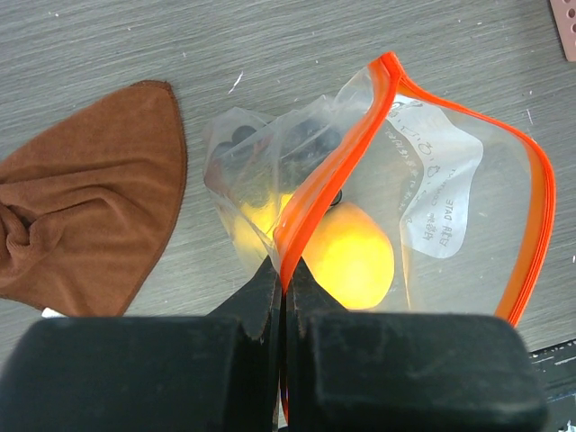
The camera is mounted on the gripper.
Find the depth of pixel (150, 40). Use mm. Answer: 337 mm
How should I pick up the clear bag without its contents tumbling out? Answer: Gather the open edge together and lift it gently with the opening facing up.
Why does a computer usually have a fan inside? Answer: The fan moves air through the computer to keep its parts from overheating.
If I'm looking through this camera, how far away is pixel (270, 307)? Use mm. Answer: 86 mm
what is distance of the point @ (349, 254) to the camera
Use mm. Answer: 278 mm
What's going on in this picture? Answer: A dark gripper is positioned at a clear, orange-edged bag holding yellow and dark items, with a brown cloth lying nearby on a grey wood-look surface.
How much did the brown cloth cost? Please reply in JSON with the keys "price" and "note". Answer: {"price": null, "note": "The photo can't show what the cloth cost."}
